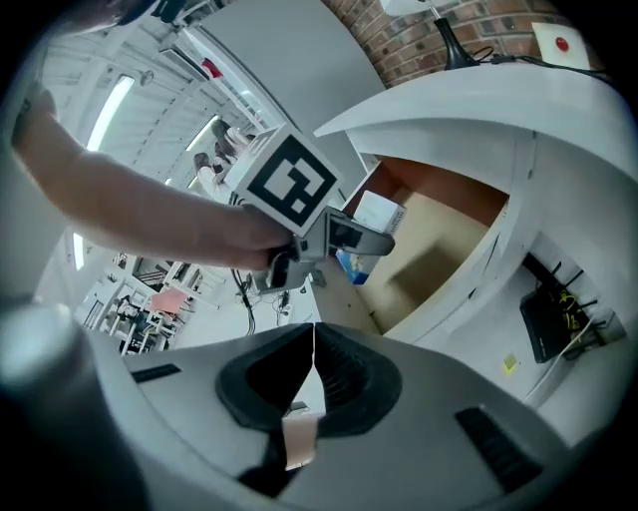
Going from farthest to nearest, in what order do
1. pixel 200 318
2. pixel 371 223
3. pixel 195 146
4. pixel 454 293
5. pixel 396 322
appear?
pixel 195 146 → pixel 200 318 → pixel 396 322 → pixel 371 223 → pixel 454 293

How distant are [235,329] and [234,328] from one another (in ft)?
0.110

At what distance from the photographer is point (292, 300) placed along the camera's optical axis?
1.180m

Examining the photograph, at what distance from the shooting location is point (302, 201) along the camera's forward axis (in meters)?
0.114

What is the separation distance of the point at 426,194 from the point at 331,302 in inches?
12.22

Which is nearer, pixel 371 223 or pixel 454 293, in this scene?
pixel 454 293

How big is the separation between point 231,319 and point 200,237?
1987mm

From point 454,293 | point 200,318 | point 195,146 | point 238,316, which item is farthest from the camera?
point 195,146

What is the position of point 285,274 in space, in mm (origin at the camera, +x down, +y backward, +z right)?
(27, -169, -36)

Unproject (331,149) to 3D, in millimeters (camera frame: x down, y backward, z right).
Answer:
(-469, -614, 67)

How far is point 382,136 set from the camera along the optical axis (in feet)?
0.618

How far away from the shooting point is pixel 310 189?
0.371 ft

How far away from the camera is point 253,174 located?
3.62 inches

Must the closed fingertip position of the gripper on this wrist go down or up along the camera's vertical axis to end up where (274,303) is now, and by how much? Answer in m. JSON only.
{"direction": "down", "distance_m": 0.415}

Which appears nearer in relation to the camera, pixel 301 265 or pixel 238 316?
pixel 301 265

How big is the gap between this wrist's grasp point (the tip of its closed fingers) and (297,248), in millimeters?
63

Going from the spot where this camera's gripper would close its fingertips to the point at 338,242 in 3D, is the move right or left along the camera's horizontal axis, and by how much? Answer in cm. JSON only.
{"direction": "right", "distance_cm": 3.0}

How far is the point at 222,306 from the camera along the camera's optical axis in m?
1.919

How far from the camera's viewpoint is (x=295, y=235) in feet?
0.419

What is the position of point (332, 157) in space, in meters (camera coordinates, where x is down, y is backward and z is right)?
(-0.440, -0.636, 0.073)

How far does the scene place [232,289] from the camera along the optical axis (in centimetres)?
197.8

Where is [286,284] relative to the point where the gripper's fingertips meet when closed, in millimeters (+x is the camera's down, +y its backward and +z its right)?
(-13, -70, -29)

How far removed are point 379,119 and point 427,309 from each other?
19.4 cm

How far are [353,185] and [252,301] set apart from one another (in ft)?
4.449

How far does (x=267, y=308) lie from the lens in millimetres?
1305

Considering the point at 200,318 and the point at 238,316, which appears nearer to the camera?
the point at 238,316

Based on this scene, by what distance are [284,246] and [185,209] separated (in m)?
0.099
